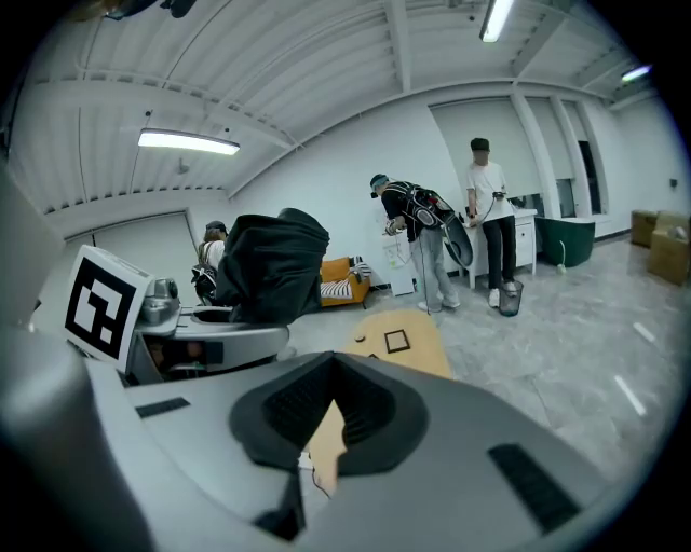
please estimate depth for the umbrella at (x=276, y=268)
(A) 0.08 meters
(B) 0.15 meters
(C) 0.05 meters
(B) 0.15 meters
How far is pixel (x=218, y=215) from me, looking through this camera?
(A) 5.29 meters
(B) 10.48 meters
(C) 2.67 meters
(C) 2.67 meters
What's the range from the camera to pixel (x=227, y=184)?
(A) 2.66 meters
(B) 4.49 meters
(A) 2.66 meters
